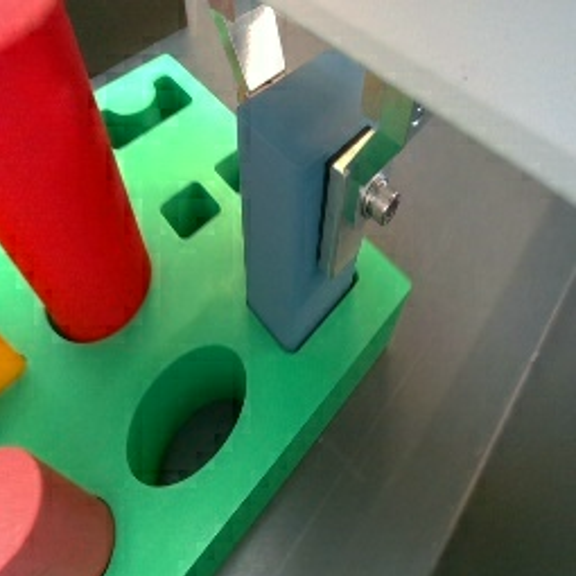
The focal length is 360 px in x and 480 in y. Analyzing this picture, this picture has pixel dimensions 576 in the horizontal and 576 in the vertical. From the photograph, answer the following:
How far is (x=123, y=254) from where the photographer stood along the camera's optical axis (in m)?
0.147

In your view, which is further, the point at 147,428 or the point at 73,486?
the point at 147,428

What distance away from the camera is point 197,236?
191 mm

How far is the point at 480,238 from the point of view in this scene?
10.39 inches

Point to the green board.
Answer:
(339, 373)

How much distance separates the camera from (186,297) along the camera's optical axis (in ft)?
0.569

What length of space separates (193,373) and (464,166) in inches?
10.11

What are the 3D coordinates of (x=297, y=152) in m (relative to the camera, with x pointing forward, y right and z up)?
(0.115, 0.003, 0.033)

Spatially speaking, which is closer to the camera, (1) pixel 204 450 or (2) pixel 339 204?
(2) pixel 339 204

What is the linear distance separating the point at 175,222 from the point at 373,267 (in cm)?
11.9

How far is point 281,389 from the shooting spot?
6.19 inches

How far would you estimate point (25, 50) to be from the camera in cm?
9.0

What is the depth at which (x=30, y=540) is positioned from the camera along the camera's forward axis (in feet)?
0.275

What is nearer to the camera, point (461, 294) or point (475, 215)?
point (461, 294)

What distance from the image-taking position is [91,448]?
139mm

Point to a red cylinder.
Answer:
(66, 172)

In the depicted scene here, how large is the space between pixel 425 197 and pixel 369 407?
145mm

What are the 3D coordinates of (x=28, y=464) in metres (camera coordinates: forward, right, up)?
(0.089, -0.067, -0.034)

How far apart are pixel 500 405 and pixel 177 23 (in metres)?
0.405
